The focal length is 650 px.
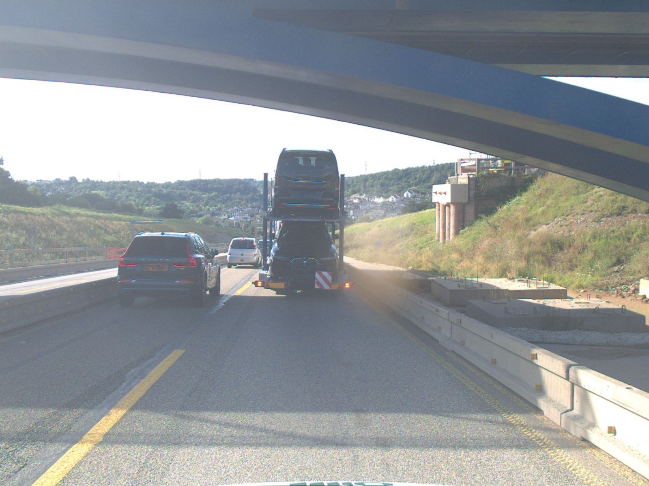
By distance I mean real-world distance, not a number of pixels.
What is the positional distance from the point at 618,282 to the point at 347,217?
42.0 feet

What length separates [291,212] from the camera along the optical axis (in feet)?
61.8

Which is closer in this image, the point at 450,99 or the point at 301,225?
the point at 450,99

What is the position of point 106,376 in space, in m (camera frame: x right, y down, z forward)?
(-2.39, 1.39, 7.10)

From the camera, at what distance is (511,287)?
21983 mm

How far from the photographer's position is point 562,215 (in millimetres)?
32395

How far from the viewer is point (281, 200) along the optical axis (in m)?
17.3

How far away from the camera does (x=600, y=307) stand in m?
18.0

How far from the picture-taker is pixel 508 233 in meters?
33.6

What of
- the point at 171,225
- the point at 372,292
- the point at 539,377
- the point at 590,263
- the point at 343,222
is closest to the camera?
the point at 539,377

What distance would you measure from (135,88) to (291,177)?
6887 mm

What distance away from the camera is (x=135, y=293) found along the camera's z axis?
13306 mm

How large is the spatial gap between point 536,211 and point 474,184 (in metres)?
9.45

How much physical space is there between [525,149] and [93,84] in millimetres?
13384

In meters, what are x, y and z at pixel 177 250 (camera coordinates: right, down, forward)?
(-3.05, 0.14, 13.52)

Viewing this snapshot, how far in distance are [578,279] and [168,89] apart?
1637 centimetres

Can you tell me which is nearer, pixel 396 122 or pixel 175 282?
pixel 175 282

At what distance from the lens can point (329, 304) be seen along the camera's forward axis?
50.7 ft

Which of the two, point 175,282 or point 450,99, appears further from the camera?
point 450,99

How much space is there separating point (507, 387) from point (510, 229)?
2793 cm

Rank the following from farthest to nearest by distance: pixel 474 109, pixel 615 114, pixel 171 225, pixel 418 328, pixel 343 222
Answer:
1. pixel 343 222
2. pixel 474 109
3. pixel 615 114
4. pixel 171 225
5. pixel 418 328

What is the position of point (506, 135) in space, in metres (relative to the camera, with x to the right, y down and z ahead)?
(5.39, -3.03, 19.52)

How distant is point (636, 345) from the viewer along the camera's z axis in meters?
9.78
